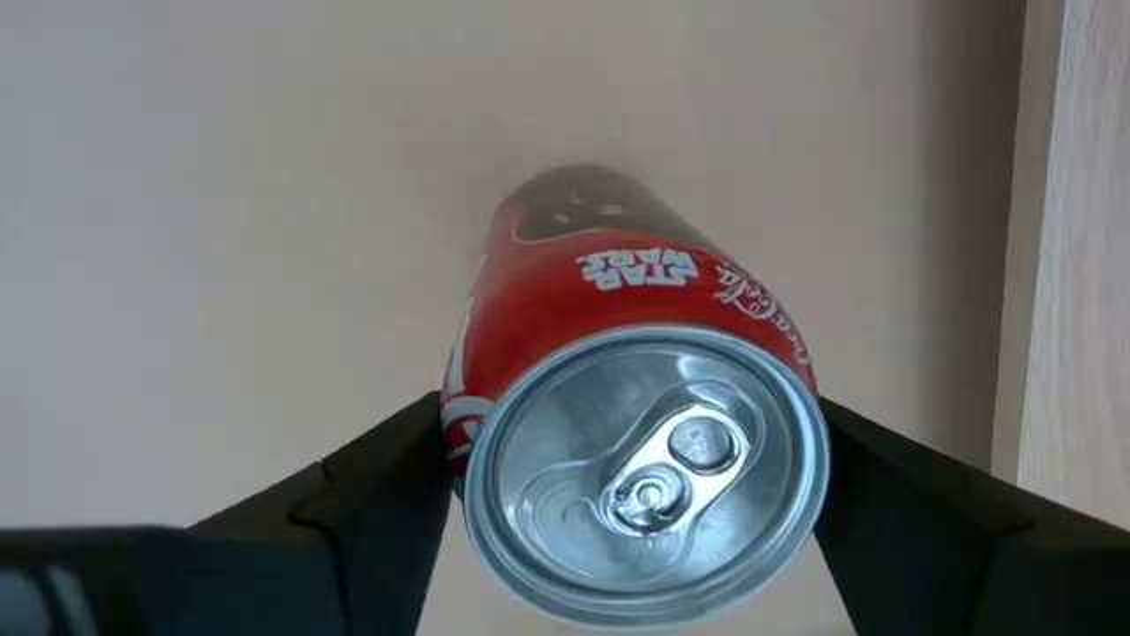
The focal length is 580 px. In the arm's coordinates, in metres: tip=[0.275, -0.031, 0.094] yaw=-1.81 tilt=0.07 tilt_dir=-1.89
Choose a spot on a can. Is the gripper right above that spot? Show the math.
Can: at (638, 433)
Going straight down, the gripper lands at: (627, 418)
Error right in the picture ≈ -0.003 m
Error up in the picture ≈ 0.013 m, ignoring height (the point only appears below the landing spot because of the viewpoint)
Picture right, in the arm's axes = (cos(yaw), sin(yaw)) = (cos(-1.81), sin(-1.81)) = (-0.237, -0.972)
Picture up, in the arm's axes = (-sin(yaw), cos(yaw)) = (0.972, -0.237)
Move = error right · picture right + error up · picture up = -0.003 · (-0.237, -0.972) + 0.013 · (0.972, -0.237) = (0.013, 0.000) m
Goal = tip + move = (0.275, -0.031) + (0.013, 0.000) = (0.288, -0.031) m
Length of the move = √(0.013² + 0.000²) = 0.013 m
Lined up (within 0.02 m)? 0.013 < 0.02, so yes
